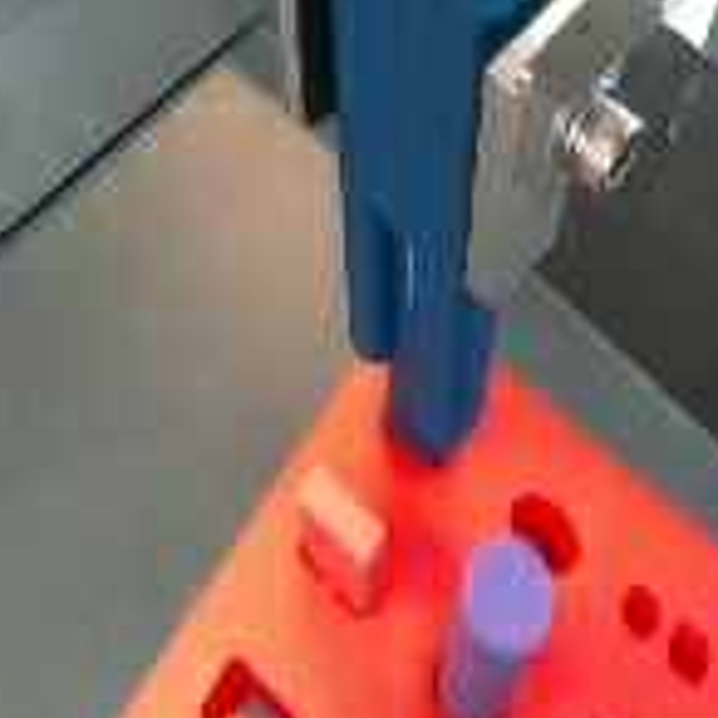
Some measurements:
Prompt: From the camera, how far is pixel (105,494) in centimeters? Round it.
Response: ~45 cm

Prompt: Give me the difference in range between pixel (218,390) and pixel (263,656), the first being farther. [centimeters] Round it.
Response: ~11 cm

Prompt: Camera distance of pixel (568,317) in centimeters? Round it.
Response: ~50 cm

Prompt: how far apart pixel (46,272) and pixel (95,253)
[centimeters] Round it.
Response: ~3 cm

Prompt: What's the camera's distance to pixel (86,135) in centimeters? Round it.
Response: ~54 cm

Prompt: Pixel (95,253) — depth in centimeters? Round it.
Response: ~52 cm

